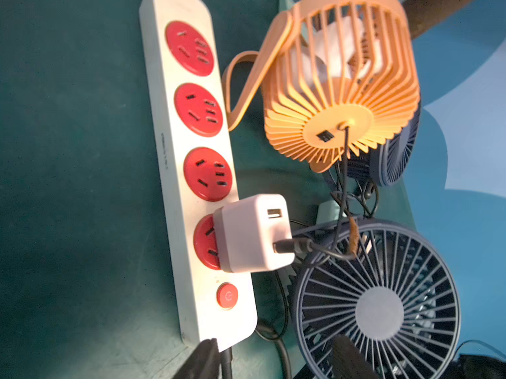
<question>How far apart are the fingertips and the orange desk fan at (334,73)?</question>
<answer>Close to 0.146 m.</answer>
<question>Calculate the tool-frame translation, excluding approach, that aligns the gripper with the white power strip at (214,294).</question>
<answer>Go 0.039 m left and 0.021 m down.</answer>
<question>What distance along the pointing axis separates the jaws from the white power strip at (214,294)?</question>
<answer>Estimated 0.037 m.</answer>
